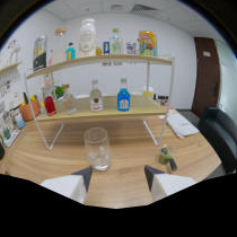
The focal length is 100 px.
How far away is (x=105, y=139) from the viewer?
0.232 metres

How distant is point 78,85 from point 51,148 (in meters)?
1.878

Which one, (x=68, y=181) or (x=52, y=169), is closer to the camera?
(x=68, y=181)

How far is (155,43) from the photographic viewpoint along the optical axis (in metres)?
0.206

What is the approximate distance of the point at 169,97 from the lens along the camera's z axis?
275 mm

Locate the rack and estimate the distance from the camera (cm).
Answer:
[109, 113], 29.7 cm

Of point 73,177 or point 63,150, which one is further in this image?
point 63,150

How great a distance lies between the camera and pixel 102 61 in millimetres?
282

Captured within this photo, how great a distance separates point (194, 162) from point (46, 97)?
2.013 feet

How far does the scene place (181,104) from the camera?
2.378 meters

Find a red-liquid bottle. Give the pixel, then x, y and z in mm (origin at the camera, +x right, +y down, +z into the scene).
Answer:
(49, 105), at (-237, -46, 275)

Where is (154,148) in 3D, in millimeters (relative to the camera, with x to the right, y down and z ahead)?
(147, 122, 375)

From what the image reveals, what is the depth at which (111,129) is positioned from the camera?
49.6 centimetres

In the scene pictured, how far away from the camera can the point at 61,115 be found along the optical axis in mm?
292

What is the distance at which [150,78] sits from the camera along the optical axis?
2.001 m

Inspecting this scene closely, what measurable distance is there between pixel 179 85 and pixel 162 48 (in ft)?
3.507

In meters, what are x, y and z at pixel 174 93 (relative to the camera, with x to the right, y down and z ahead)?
(1.449, -0.663, 2.206)

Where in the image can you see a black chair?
(223, 134)

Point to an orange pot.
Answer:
[27,110]

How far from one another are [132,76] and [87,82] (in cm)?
96.8

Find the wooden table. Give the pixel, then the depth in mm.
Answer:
[52, 157], 315 mm

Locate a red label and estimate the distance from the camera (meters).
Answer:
(96, 101), 0.283 meters

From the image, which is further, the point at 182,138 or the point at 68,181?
the point at 182,138
